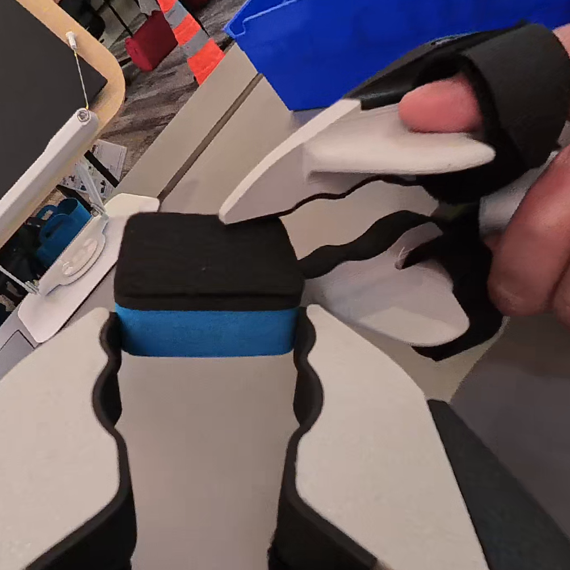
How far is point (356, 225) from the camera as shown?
341mm

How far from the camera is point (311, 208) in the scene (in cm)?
38.2

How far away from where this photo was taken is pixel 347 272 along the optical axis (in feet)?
0.555

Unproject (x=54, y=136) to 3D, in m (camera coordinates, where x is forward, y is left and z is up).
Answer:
(0.435, 0.226, 0.140)

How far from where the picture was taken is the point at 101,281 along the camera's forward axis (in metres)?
0.511

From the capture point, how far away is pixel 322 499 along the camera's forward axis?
2.71 inches

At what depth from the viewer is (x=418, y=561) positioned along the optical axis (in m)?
0.062

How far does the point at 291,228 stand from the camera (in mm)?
381

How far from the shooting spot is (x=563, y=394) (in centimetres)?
20.5

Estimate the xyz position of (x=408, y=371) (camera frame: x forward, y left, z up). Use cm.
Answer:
(24.4, -6.1, -4.7)

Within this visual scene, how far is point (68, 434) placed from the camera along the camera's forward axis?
0.075m

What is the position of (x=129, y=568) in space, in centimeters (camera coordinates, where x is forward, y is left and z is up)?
(23.9, 9.2, -16.9)

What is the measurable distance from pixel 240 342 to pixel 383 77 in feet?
0.323
